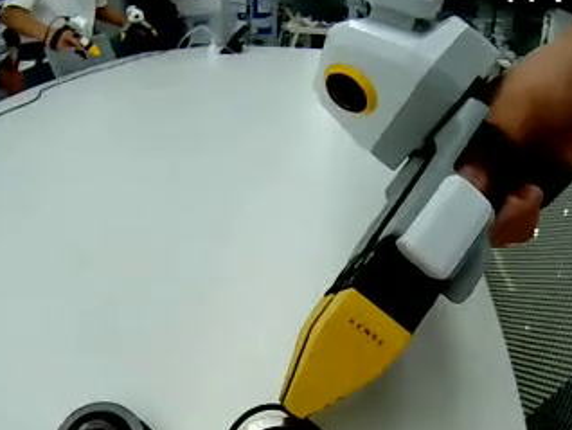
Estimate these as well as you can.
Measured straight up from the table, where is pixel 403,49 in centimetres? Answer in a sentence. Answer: It's 14.5cm up.
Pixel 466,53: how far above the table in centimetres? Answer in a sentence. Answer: Its height is 14.9cm.
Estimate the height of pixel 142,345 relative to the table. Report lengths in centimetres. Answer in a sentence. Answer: It's 0.0cm up.
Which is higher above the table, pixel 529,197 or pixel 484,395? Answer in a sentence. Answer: It's pixel 529,197.
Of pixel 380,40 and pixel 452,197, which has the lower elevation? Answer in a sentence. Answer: It's pixel 452,197.
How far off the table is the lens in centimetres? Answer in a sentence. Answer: The camera is at 15.4cm.
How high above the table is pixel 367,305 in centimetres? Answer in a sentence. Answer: It's 7.2cm up.
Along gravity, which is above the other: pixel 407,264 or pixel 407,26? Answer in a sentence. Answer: Pixel 407,26 is higher.
